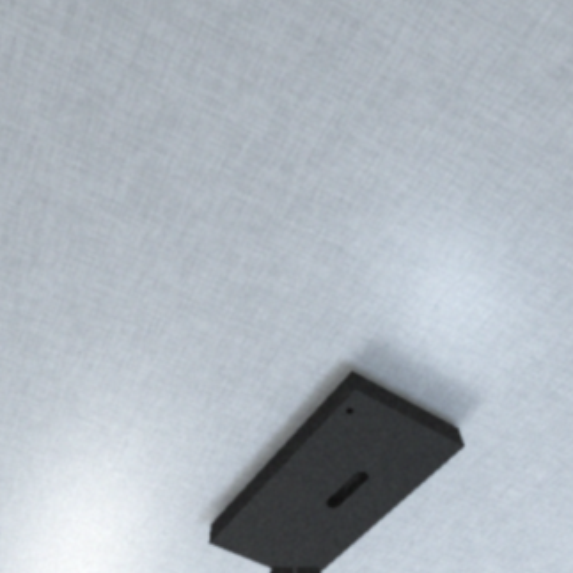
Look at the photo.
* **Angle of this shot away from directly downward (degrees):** 31°
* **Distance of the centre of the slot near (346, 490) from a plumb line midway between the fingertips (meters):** 0.196 m
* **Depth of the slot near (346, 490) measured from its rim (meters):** 0.007 m
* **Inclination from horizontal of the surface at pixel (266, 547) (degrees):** 0°
